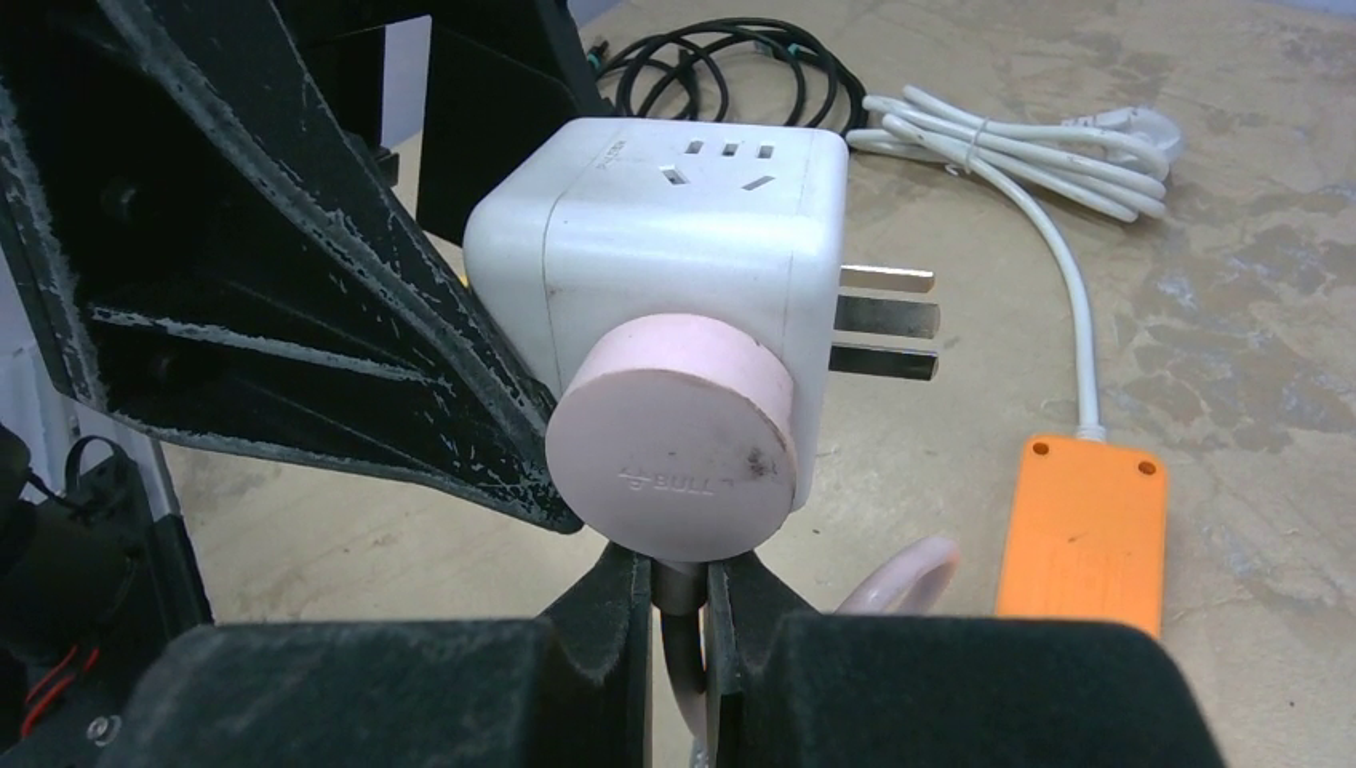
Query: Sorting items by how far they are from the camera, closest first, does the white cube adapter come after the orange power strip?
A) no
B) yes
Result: A)
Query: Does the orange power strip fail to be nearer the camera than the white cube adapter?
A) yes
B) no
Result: A)
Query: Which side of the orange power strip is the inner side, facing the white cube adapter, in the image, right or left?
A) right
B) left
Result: B)
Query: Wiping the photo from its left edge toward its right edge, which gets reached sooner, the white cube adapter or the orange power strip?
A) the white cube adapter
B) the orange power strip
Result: A)
